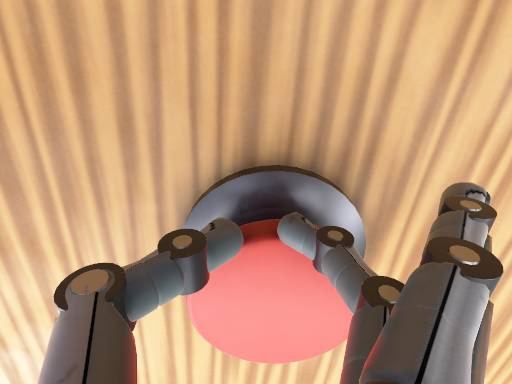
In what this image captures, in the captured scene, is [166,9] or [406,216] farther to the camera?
[406,216]

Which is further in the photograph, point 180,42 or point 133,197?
point 133,197

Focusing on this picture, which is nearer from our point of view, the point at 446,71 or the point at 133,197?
the point at 446,71

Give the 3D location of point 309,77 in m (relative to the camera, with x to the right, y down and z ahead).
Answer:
(0.025, -0.054, 0.136)

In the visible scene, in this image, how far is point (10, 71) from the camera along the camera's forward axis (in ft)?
0.441

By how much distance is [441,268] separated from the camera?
2.40 inches

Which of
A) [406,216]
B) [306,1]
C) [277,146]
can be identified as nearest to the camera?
[306,1]

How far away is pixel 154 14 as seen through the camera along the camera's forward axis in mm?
124

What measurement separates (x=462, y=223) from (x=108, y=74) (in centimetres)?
15.1

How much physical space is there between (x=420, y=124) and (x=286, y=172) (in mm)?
72

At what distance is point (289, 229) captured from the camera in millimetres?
112

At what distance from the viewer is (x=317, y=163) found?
0.514 ft

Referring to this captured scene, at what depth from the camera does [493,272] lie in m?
0.060

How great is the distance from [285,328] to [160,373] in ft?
0.536

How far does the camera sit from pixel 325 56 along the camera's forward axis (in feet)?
0.433

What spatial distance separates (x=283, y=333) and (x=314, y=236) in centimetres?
7.0

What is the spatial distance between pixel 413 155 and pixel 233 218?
0.103 m

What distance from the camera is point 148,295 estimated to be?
0.084 metres

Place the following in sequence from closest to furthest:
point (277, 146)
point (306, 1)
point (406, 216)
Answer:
point (306, 1) → point (277, 146) → point (406, 216)

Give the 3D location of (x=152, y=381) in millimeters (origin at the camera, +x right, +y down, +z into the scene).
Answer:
(-90, 165, 251)

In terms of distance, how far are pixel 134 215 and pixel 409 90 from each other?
0.534 ft

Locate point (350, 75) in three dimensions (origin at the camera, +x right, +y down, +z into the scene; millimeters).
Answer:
(45, -55, 136)

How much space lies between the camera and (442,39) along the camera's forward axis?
0.129m
